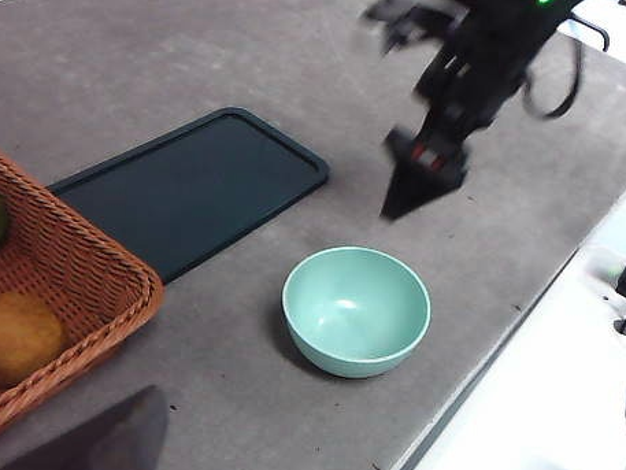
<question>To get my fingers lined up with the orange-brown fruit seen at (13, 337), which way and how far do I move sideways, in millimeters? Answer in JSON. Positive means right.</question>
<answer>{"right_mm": -261}</answer>
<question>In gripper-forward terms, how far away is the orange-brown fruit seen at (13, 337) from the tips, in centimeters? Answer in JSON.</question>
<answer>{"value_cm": 26.8}</answer>
